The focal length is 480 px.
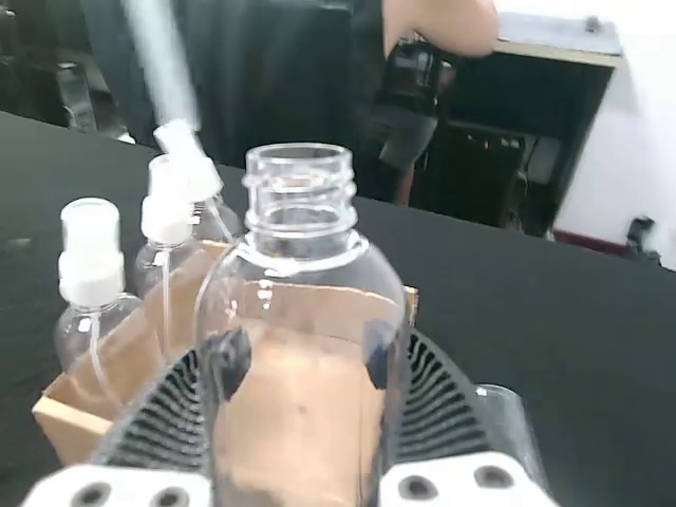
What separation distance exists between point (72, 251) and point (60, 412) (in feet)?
0.256

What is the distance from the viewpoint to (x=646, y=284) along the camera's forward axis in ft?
1.230

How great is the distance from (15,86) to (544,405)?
1.954 meters

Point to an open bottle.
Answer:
(301, 201)

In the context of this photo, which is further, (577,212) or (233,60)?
(577,212)

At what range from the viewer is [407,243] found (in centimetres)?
40.8

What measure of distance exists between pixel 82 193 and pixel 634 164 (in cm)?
139.9

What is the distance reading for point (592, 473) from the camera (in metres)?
0.252

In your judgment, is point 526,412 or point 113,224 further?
point 526,412

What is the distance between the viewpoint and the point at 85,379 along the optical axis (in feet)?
0.684

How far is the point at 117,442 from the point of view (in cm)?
8.4

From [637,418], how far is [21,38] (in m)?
1.980

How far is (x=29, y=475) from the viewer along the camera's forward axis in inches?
9.45

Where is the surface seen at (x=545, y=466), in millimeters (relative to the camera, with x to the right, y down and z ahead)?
(113, 116, 255)

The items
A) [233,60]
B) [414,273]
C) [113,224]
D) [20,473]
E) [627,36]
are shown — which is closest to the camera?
[113,224]

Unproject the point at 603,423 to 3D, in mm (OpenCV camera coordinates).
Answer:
(157, 101, 277)

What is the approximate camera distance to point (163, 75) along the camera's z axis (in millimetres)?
628

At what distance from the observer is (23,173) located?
0.480 m
